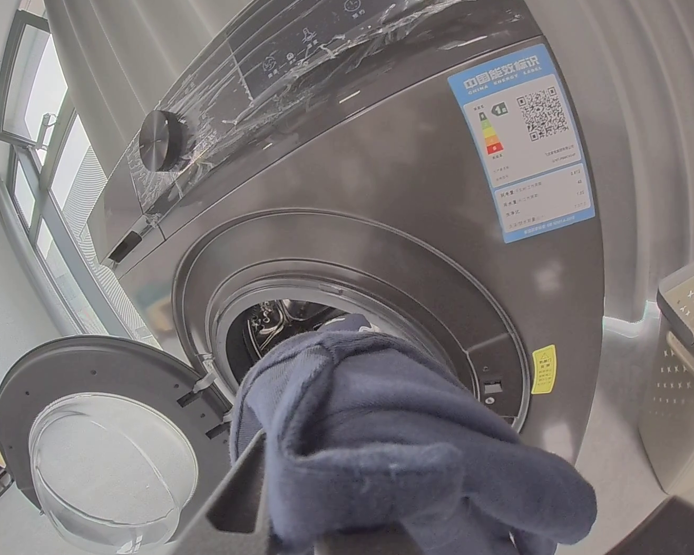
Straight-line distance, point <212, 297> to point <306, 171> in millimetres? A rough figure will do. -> I'd say 201 mm.
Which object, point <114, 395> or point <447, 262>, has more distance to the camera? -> I think point <114, 395>.
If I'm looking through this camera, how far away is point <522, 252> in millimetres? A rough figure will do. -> About 176 mm from the camera.
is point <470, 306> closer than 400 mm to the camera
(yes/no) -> Yes.
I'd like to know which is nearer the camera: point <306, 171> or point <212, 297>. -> Point <306, 171> is closer.
